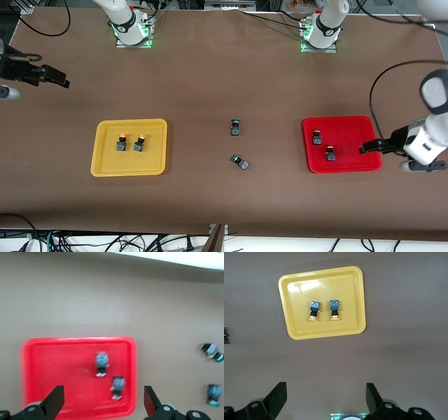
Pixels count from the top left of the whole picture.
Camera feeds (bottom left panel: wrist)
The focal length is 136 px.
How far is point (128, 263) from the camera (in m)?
0.435
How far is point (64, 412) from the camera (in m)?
0.427
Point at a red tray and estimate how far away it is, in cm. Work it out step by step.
Pixel: (56, 364)
Endpoints: (23, 380), (136, 377)
Size in the image = √((136 - 23)² + (380 - 377)²) = 113 px
True size ≈ 33.1 cm
Depth = focal length × true size / size in the image = 136 × 33.1 / 113 = 39.8 cm
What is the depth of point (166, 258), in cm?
43.5
